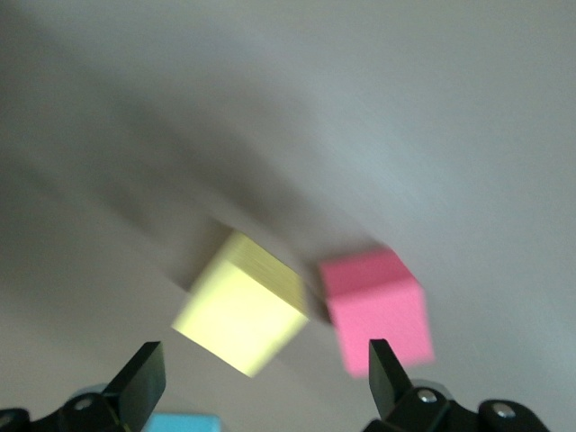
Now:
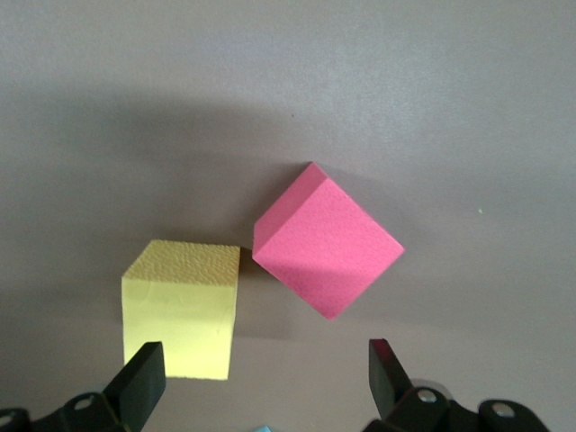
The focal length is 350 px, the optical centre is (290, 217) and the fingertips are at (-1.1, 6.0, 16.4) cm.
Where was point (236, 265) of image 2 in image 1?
[304, 296]
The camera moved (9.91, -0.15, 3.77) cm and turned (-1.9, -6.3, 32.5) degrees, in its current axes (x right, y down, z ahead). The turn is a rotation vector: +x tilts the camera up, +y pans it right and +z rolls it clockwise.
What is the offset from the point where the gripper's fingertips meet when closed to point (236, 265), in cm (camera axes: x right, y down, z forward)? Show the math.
In image 1: (304, 296)
Lens distortion: small
Corrected for the turn = (304, 296) rotated by (1.9, 6.3, -32.5) degrees = (378, 255)
Disparity in x = 378 - 236 = 142 px
Pixels from centre = 378 - 290 = 88 px
Depth = (focal length * move right - pixels from centre * move ahead) / disparity = (350 * 9.91 - 88 * 3.77) / 142 = (3468.5 - 331.76) / 142 = 3136.74 / 142 = 22.1 cm
Right of the camera = (x - centre x) * depth / focal length = (236 - 290) * 22.1 / 350 = -3.4 cm
Down from the camera = (y - centre y) * depth / focal length = (265 - 217) * 22.1 / 350 = 3.0 cm
Offset = (right, down, depth) - fingertips = (-3.4, 3.0, 22.1) - (-1.1, 6.0, 16.4) = (-2.3, -3.0, 5.7) cm
Would closing now pinch that exact spot? no
